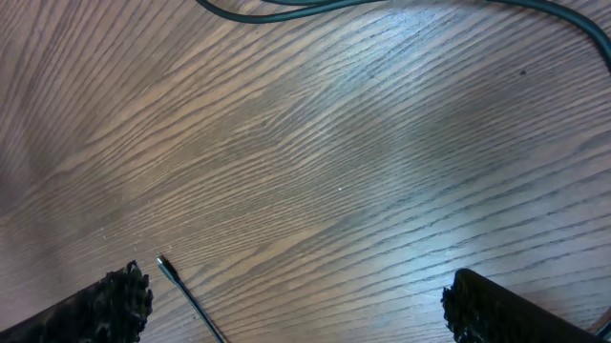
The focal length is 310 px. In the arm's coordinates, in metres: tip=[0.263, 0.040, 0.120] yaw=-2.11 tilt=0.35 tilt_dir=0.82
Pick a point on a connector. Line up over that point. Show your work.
Connector: pixel (164, 266)
Spot straight below the gripper: (368, 159)
Error right in the picture: about -0.199 m
Error up in the picture: about -0.141 m
Picture right, in the arm's axes = (cos(yaw), sin(yaw)) = (cos(-2.11), sin(-2.11)) = (-0.513, -0.858)
Picture up, in the arm's axes = (-sin(yaw), cos(yaw)) = (0.858, -0.513)
Move = error right * picture right + error up * picture up = -0.199 * (-0.513, -0.858) + (-0.141) * (0.858, -0.513) = (-0.019, 0.243) m
Target = tip + move = (0.263, 0.040) + (-0.019, 0.243) = (0.244, 0.283) m
Distance to move = sqrt((-0.019)^2 + 0.243^2) = 0.244 m
Lined up already (within 0.02 m)? 0.244 >= 0.02, so no
